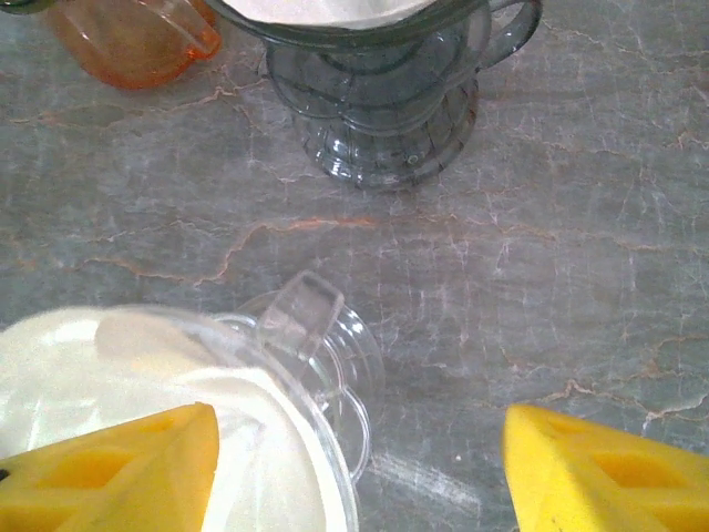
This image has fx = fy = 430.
estimated depth of the spot at pixel column 541, row 263:
10 inches
measured depth of the spot at pixel column 201, row 500:
3 inches
the grey dripper near column 376, row 123 depth:
7 inches
depth reading for the orange cup near column 143, row 44:
10 inches
